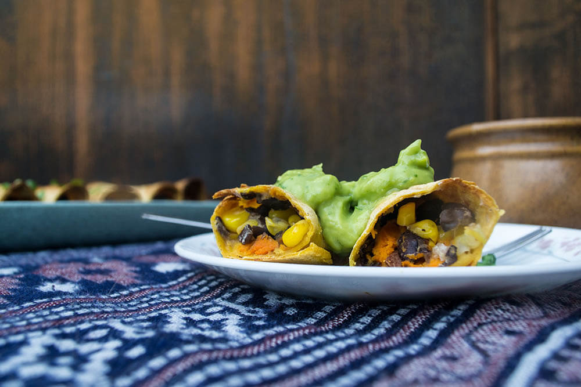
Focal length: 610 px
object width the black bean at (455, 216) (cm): 0.9
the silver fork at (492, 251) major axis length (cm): 17.5
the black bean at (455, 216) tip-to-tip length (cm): 1.3
